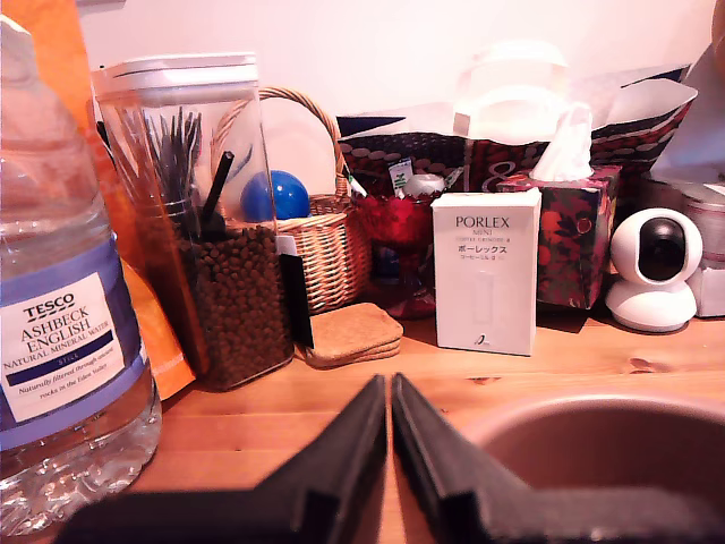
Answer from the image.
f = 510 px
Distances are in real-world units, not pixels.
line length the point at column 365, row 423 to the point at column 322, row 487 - 1.0 inches
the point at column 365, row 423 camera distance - 4.0 inches
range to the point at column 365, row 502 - 3.7 inches
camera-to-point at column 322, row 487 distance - 3.1 inches
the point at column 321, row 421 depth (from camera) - 13.5 inches
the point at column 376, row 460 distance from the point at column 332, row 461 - 0.8 inches
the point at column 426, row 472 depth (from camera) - 3.3 inches
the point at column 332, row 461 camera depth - 3.4 inches
